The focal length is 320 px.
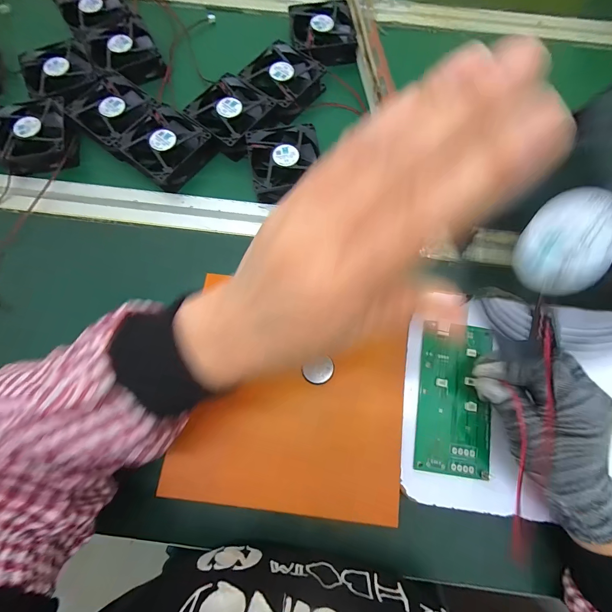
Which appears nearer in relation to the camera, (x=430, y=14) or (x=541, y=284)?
(x=541, y=284)

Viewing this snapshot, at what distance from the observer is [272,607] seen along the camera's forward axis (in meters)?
0.189

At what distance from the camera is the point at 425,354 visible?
0.960 ft

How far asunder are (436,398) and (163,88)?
481 millimetres

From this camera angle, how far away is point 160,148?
0.370 m

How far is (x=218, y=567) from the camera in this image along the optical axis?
213 mm

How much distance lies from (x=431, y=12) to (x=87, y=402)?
24.11 inches

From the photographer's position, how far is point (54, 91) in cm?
40.2

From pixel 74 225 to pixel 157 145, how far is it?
22.2 cm

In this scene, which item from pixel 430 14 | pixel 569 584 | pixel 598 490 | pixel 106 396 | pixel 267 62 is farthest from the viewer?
pixel 430 14

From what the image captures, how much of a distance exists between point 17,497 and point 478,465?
326mm

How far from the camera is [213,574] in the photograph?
208mm

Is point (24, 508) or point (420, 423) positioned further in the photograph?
point (420, 423)

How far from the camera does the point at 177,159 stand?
37.0 cm

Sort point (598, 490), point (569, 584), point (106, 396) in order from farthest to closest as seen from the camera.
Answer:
point (569, 584)
point (598, 490)
point (106, 396)

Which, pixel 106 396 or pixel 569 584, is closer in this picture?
pixel 106 396

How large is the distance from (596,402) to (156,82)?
0.561 metres

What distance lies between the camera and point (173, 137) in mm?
376

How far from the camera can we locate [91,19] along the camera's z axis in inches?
17.36

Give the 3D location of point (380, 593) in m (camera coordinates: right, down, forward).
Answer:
(0.054, 0.203, 0.211)

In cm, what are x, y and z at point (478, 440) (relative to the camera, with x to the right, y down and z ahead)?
(15.5, 12.1, 26.7)

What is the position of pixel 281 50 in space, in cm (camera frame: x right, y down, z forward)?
(-2.8, -31.2, 40.6)

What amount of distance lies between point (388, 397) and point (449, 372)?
0.064 meters
